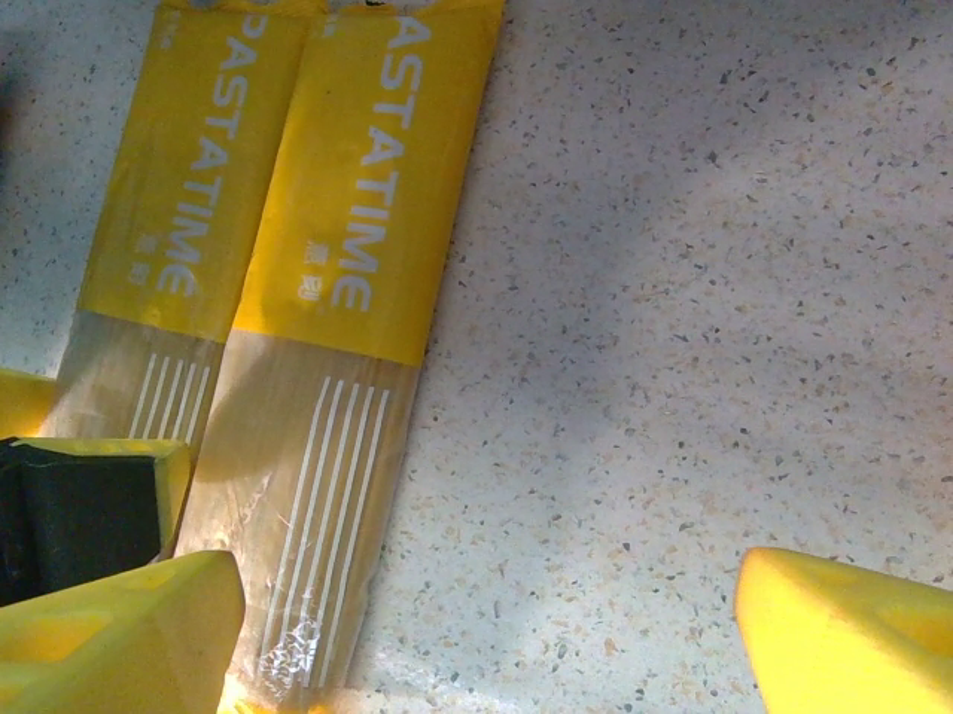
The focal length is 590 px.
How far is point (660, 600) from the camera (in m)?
0.198
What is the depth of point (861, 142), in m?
0.200
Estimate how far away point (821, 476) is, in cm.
19.0
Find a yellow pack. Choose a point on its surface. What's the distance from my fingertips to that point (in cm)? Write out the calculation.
Where the fingertips would meet: pixel (487, 579), depth ≈ 9.3 cm
Yellow pack: pixel (349, 256), depth ≈ 21.5 cm
Ahead = object depth - fingertip depth = 21.5 - 9.3 = 12.2 cm
Right of the fingertips ≈ -4.9 cm
Down from the fingertips ≈ -7.4 cm
Total distance = √(ahead² + right² + down²) = √(12.2² + (-4.9)² + (-7.4)²) = 15.1 cm
